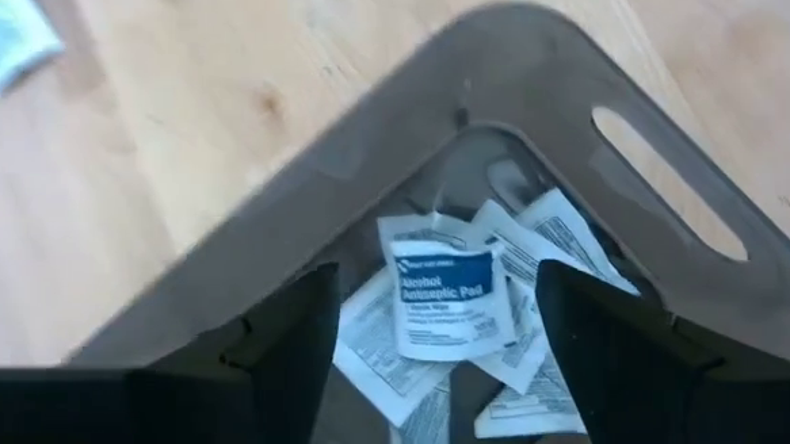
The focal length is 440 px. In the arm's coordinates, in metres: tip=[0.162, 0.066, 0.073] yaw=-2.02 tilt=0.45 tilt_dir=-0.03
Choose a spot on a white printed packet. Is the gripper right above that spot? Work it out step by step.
White printed packet: at (451, 301)
Where the gripper would land: (455, 257)
Gap right in the picture ~ -0.002 m
Gap up in the picture ~ -0.017 m
Picture right, in the arm's axes = (cos(yaw), sin(yaw)) = (cos(-2.02), sin(-2.02)) = (-0.434, -0.901)
Picture up, in the arm's axes = (-sin(yaw), cos(yaw)) = (0.901, -0.434)
Move = gap right * picture right + gap up * picture up = -0.002 * (-0.434, -0.901) + (-0.017) * (0.901, -0.434) = (-0.014, 0.009) m
New position = tip + move = (0.162, 0.066) + (-0.014, 0.009) = (0.148, 0.075) m
Length of the move = sqrt((-0.014)**2 + 0.009**2) = 0.017 m
Lined up (within 0.02 m)? 0.017 < 0.02, so yes
